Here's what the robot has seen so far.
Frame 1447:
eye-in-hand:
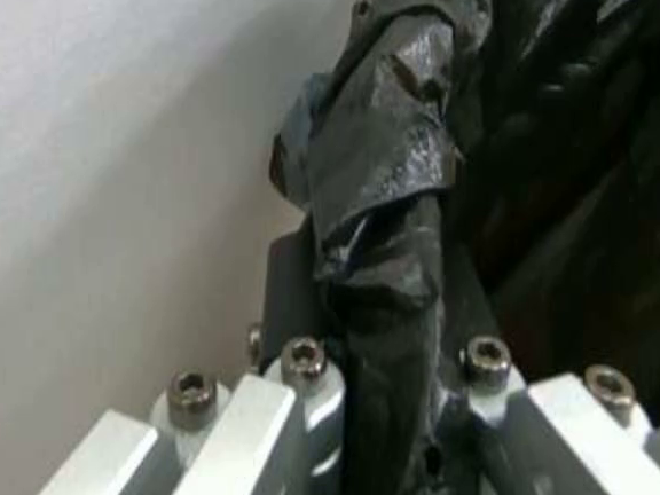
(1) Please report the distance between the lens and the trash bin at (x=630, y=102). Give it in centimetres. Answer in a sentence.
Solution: The trash bin at (x=630, y=102) sits 17.8 cm from the camera.
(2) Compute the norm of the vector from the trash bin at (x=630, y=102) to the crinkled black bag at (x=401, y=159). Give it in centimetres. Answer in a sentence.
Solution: Going straight from the trash bin at (x=630, y=102) to the crinkled black bag at (x=401, y=159) covers 11.0 cm.
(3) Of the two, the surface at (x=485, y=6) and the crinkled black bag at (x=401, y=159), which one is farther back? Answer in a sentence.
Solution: In terms of distance to the camera, between the surface at (x=485, y=6) and the crinkled black bag at (x=401, y=159) the larger belongs to the surface at (x=485, y=6).
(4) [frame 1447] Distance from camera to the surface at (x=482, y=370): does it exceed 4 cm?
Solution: yes
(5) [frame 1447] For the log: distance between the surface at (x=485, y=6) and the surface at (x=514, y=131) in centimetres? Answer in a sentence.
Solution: Between the surface at (x=485, y=6) and the surface at (x=514, y=131), the distance is 4.0 cm.
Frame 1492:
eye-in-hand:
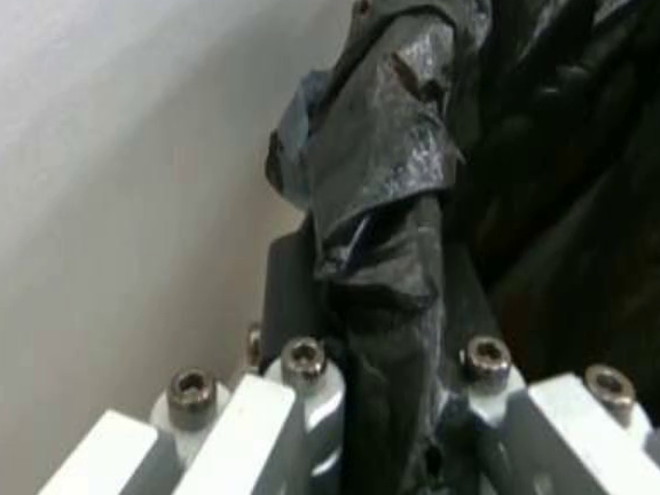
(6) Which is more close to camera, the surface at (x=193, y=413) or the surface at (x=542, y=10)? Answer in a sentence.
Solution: In the comparison between the surface at (x=193, y=413) and the surface at (x=542, y=10), the closer to the camera is the surface at (x=193, y=413).
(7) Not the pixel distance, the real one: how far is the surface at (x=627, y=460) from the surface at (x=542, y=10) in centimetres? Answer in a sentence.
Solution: The distance of the surface at (x=627, y=460) from the surface at (x=542, y=10) is about 10.6 cm.
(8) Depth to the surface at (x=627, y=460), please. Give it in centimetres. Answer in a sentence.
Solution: The camera is separated from the surface at (x=627, y=460) by 7.4 cm.
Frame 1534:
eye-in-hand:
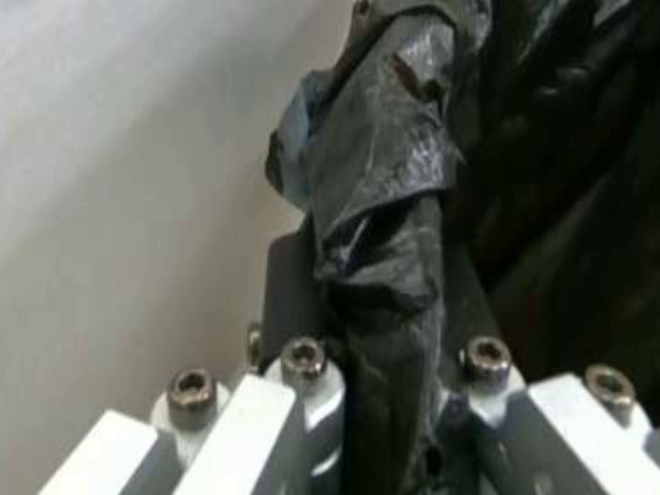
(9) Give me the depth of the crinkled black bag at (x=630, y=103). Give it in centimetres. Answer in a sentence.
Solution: The crinkled black bag at (x=630, y=103) lies at roughly 17.5 cm from the camera.
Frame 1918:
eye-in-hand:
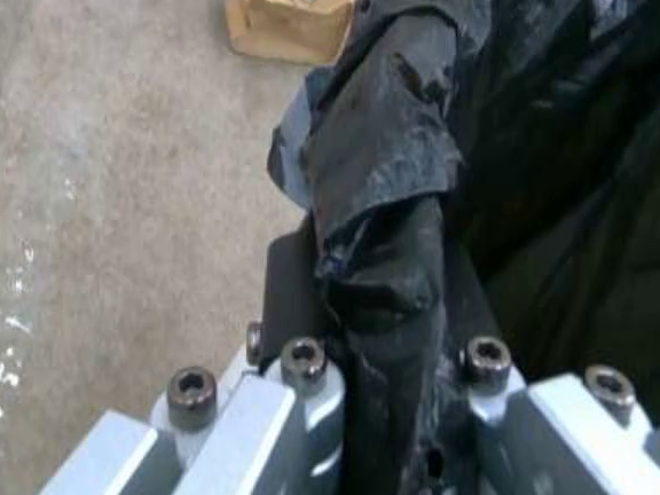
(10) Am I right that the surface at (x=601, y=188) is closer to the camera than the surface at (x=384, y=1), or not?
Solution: no
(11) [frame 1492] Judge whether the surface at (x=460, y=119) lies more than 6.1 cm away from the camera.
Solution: yes
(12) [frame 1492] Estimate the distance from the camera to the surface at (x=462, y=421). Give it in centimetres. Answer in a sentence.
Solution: From the lens, the surface at (x=462, y=421) is about 9.6 cm away.
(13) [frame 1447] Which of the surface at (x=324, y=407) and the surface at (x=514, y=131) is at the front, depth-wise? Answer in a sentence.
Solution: Between the surface at (x=324, y=407) and the surface at (x=514, y=131), the one that comes first in depth is the surface at (x=324, y=407).
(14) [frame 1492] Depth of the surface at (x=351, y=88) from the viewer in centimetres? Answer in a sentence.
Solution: From where the picture was taken, the surface at (x=351, y=88) is about 12.4 cm away.
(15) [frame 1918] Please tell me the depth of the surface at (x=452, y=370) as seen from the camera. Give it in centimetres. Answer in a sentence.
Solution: The surface at (x=452, y=370) sits 9.7 cm from the camera.
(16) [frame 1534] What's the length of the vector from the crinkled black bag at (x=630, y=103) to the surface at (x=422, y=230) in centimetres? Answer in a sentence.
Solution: The real-world distance between the crinkled black bag at (x=630, y=103) and the surface at (x=422, y=230) is approximately 11.0 cm.
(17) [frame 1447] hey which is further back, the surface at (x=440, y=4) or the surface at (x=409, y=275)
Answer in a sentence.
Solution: Of the surface at (x=440, y=4) and the surface at (x=409, y=275), the camera is farther from the surface at (x=440, y=4).
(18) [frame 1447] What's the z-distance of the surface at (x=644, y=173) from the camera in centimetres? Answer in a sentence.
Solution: Judging by eye, the surface at (x=644, y=173) is 19.3 cm from the camera.
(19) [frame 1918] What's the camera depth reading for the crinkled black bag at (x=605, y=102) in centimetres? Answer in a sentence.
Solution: The scene depth at the crinkled black bag at (x=605, y=102) is 17.8 cm.
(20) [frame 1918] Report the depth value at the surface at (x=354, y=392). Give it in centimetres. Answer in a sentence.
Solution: The distance between the camera and the surface at (x=354, y=392) comes out to 10.0 cm.
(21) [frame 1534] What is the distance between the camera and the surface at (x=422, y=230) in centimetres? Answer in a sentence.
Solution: The surface at (x=422, y=230) has a depth from the camera of 10.2 cm.
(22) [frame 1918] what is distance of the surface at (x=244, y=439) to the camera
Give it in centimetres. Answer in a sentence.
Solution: Judging by eye, the surface at (x=244, y=439) is 7.9 cm from the camera.
